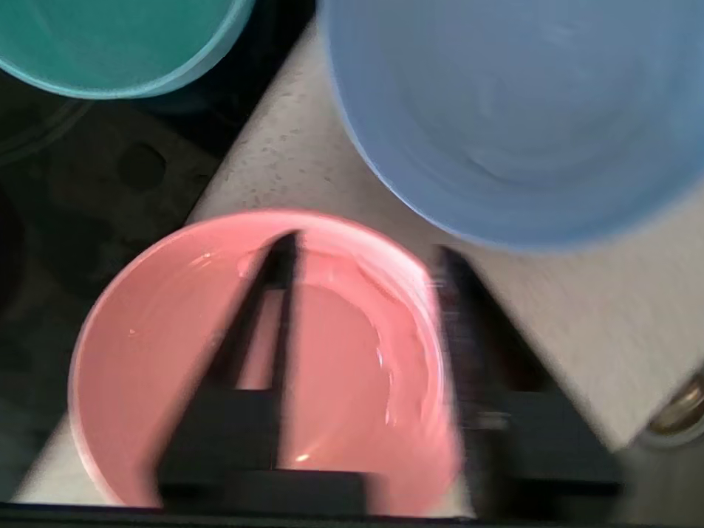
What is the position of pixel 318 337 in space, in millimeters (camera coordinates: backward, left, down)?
(-252, 18, 39)

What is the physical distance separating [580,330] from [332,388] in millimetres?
140

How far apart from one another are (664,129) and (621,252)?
0.063 m

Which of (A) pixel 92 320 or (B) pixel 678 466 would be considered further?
(B) pixel 678 466

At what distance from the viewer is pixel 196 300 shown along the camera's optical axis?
0.231 m

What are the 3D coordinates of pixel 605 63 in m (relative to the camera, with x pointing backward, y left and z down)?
(-0.232, -0.118, -0.094)

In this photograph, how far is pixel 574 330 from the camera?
26.9cm

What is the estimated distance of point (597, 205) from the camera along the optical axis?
240 millimetres

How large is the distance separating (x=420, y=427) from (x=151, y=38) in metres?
0.235

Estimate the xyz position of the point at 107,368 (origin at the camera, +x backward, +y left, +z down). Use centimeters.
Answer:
(-21.4, 11.4, 4.9)

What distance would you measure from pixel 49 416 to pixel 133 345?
0.075 metres

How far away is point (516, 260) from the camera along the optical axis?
253 mm

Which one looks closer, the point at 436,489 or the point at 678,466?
the point at 436,489

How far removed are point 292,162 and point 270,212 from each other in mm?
32

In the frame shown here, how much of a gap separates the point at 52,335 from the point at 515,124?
25.1 cm

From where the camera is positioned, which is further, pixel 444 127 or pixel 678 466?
pixel 678 466

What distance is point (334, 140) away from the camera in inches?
8.81

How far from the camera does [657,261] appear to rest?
266 mm

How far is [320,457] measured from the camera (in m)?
0.265

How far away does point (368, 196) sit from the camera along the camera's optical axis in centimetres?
23.4

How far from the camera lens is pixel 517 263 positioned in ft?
0.831
